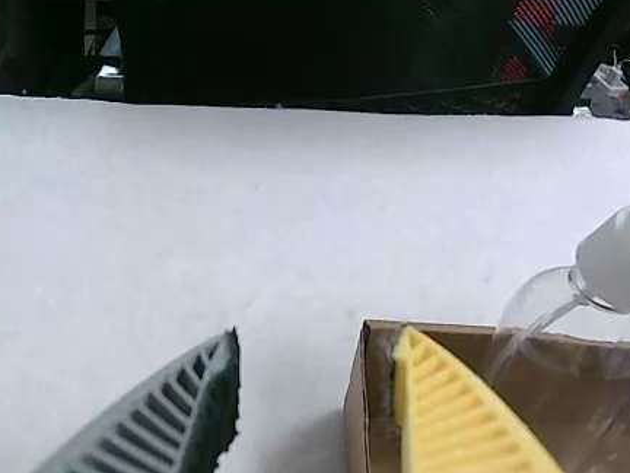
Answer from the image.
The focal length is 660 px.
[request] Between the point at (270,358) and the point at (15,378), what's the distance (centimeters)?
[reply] Around 11.0 cm, point to point.
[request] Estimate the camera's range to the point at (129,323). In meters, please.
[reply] Estimated at 0.307 m.
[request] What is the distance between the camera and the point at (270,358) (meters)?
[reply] The camera is 0.296 m from the point at (270,358).
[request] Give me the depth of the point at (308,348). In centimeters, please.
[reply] It's about 30.2 cm away.
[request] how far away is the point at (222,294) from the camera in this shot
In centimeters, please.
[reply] Somewhere near 32.0 cm.
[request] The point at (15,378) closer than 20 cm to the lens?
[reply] no
